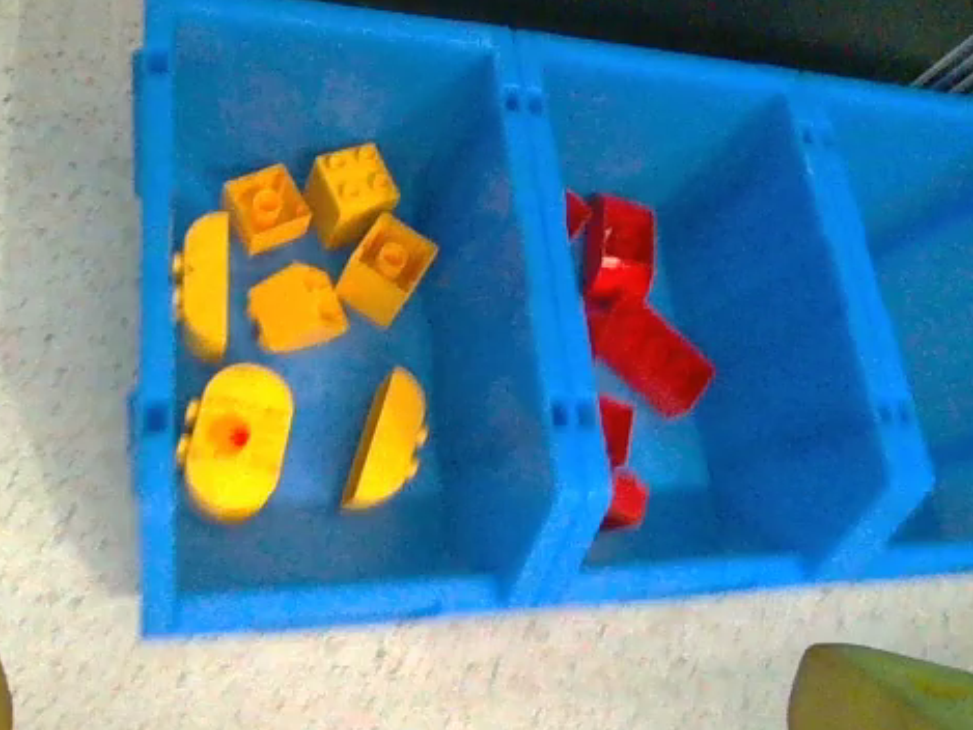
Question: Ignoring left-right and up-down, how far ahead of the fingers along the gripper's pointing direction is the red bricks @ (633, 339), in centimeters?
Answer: 32.2 centimetres

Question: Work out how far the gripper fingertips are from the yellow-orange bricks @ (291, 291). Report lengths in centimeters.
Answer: 29.6 centimetres

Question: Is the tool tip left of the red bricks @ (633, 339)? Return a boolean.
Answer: true

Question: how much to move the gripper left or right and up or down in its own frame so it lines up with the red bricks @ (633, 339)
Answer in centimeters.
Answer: right by 12.3 centimetres, then down by 9.4 centimetres

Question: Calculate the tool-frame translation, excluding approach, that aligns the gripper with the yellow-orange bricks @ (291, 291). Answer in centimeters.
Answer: left by 4.9 centimetres, then down by 5.6 centimetres

